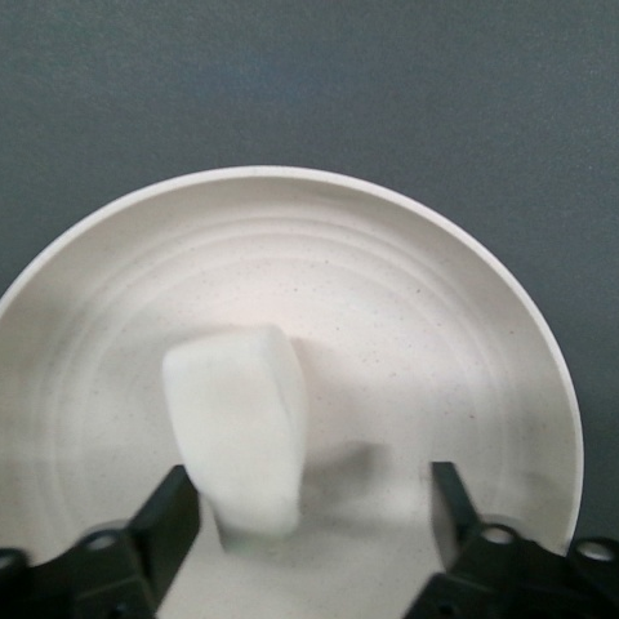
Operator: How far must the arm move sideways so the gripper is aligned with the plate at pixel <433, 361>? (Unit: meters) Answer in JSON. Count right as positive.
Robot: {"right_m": 0.041}
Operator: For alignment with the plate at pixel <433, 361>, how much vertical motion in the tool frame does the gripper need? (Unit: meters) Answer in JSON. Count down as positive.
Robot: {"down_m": -0.045}
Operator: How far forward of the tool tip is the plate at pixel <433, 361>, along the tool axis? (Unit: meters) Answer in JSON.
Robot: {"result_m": 0.015}
